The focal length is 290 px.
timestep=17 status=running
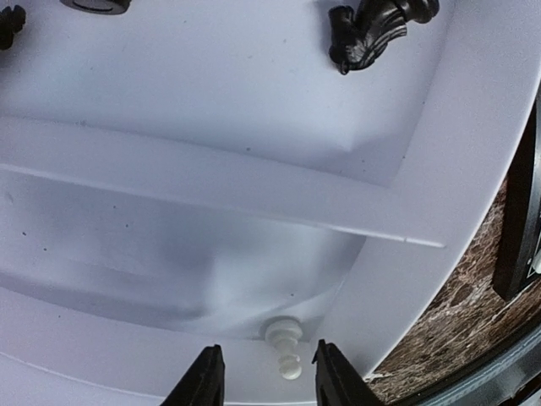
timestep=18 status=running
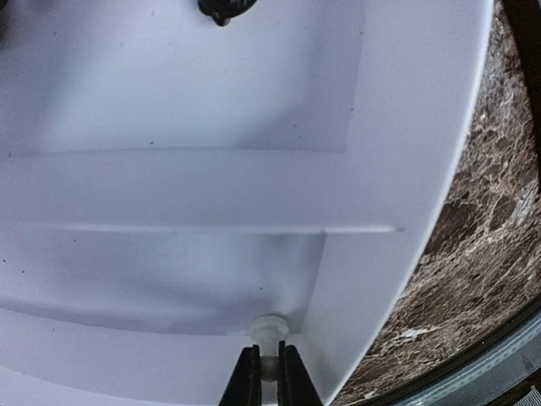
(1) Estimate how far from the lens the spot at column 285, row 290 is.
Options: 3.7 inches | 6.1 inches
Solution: 3.7 inches
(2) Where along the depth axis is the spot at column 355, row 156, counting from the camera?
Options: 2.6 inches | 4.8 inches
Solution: 2.6 inches
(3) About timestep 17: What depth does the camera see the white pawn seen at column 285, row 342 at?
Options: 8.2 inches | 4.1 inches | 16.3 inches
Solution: 4.1 inches
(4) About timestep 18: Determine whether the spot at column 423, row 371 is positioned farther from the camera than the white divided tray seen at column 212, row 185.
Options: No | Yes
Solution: Yes
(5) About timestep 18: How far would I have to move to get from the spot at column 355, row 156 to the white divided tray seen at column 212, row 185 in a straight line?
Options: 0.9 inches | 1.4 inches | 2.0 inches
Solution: 1.4 inches
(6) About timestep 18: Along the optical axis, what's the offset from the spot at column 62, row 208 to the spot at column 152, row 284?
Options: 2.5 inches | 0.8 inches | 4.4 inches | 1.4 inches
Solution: 1.4 inches
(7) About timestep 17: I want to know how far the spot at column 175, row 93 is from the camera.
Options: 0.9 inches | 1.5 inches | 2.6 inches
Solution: 2.6 inches
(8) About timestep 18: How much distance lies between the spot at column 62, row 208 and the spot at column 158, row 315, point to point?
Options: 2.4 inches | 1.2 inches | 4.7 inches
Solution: 2.4 inches
